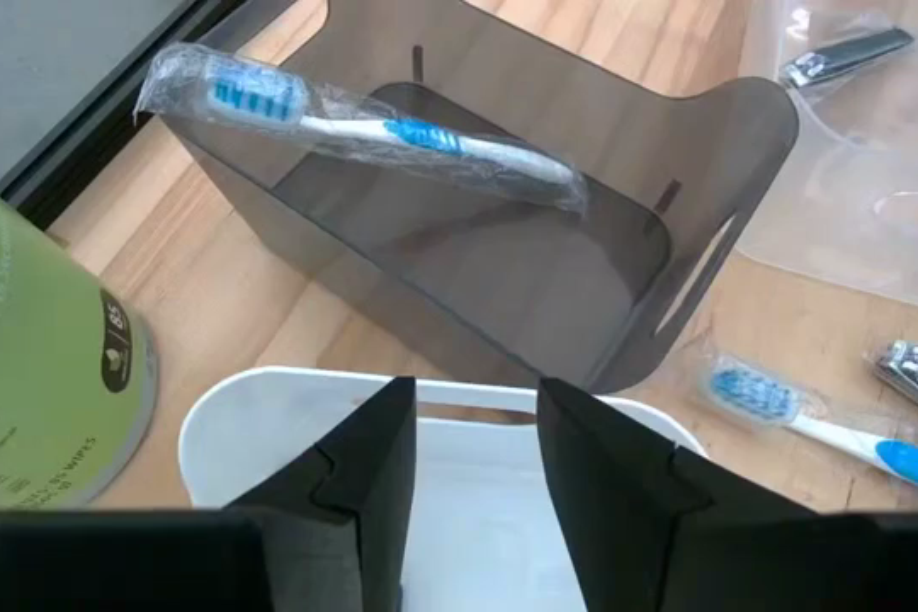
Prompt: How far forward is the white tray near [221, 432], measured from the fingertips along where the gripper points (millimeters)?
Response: Approximately 25 millimeters

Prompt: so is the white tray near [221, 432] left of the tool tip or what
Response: Yes

